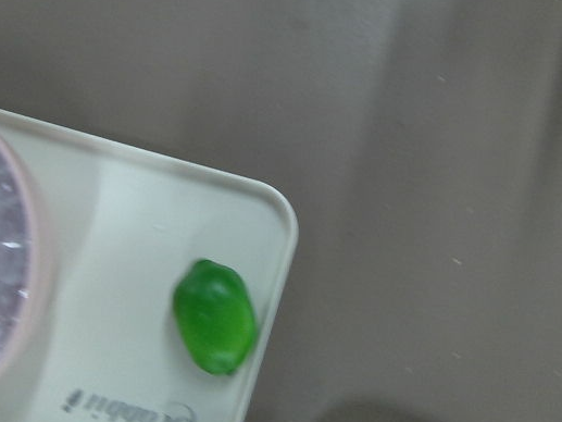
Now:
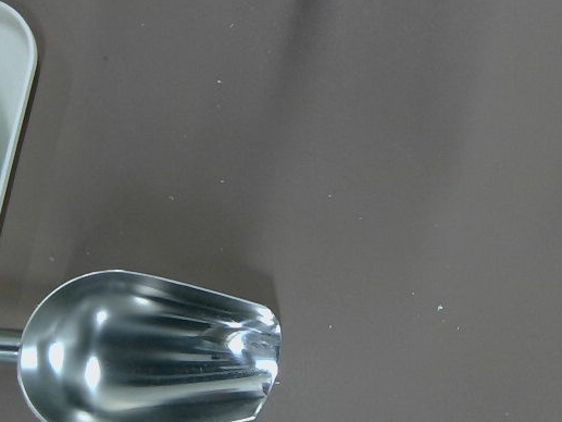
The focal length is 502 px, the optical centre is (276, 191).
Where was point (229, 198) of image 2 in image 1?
[463, 371]
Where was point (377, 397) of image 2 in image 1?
out of view
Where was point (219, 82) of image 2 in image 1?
[454, 260]
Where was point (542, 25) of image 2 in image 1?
out of view
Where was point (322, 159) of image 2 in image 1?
[549, 337]
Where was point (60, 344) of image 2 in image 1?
out of view
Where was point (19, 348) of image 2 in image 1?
out of view
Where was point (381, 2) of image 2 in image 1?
out of view
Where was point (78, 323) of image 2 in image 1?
out of view
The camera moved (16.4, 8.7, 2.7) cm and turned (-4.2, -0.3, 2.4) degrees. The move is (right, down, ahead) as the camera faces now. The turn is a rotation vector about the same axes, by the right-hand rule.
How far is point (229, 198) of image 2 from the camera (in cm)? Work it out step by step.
Same point in image 1: (463, 371)
Lens distortion: small
Corrected for the turn = (463, 371) rotated by (4.2, 0.3, -2.4) degrees = (468, 323)
Parallax in x = 468 − 229 = 239 px
Pixels from centre = 468 − 276 = 192 px
Depth = (focal length × move right − pixels from centre × move ahead) ÷ parallax = (502 × 16.4 − 192 × 2.7) ÷ 239 = (8232.8 − 518.4) ÷ 239 = 7714.4 ÷ 239 = 32.3 cm
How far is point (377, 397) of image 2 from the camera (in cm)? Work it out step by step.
Same point in image 1: out of view, so can't triangulate
Depth ≈ 32.2 cm
